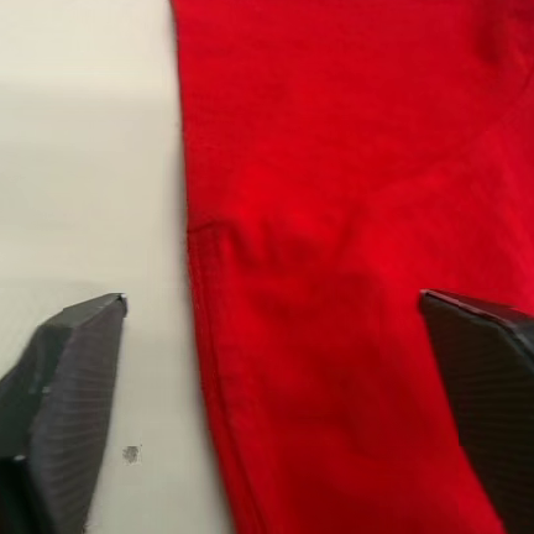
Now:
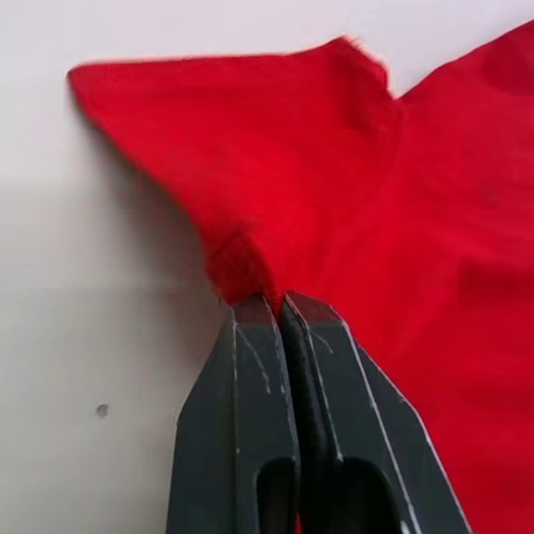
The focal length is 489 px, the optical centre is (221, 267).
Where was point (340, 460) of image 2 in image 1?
on the gripper
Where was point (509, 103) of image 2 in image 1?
out of view
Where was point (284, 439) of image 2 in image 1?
on the gripper
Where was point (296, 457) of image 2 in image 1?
on the gripper
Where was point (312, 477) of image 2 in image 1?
on the gripper
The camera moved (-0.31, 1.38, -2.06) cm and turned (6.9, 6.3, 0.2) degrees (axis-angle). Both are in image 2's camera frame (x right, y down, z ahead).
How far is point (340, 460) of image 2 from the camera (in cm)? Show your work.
Match in image 1: it moves with the camera, so can't triangulate
Estimated depth ≈ 5.6 cm
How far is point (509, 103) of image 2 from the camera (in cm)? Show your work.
Match in image 1: out of view, so can't triangulate
Estimated depth ≈ 19.6 cm
